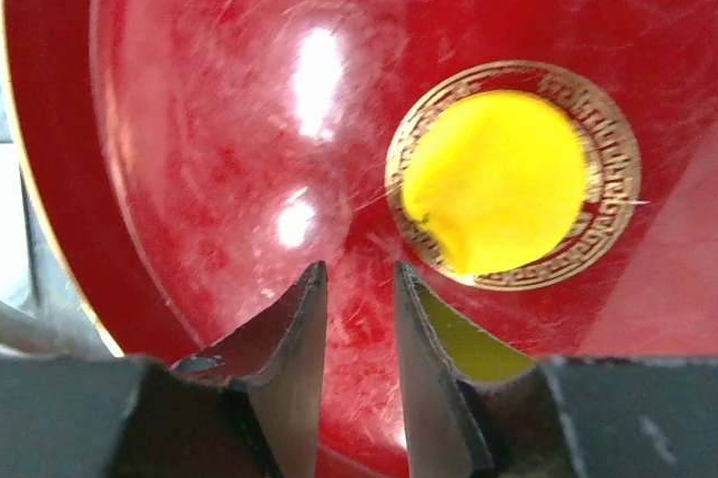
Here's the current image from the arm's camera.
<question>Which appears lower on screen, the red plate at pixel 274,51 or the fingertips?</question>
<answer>The fingertips.</answer>
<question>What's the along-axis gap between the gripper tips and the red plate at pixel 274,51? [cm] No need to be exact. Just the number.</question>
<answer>5</answer>
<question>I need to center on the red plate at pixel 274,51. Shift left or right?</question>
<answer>left</answer>
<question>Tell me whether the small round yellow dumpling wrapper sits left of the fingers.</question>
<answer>No.</answer>
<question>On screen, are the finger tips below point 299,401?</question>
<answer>No.</answer>
